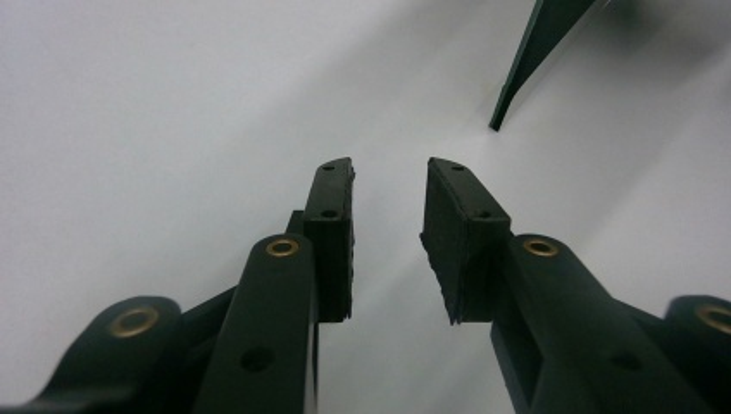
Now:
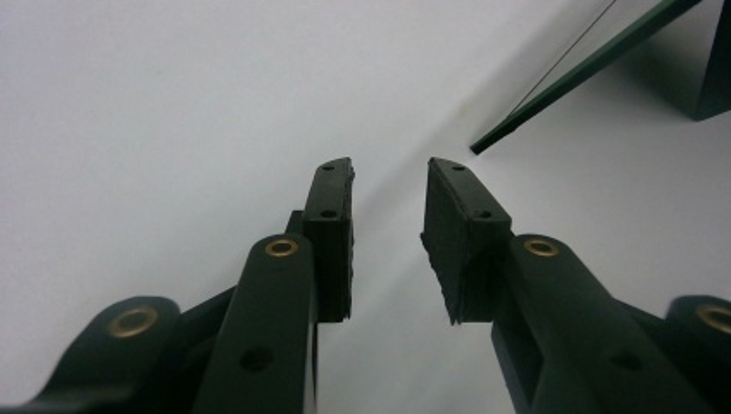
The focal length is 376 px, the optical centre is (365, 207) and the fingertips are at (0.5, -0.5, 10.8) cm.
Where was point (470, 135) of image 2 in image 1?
[488, 112]
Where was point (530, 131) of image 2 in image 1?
[544, 109]
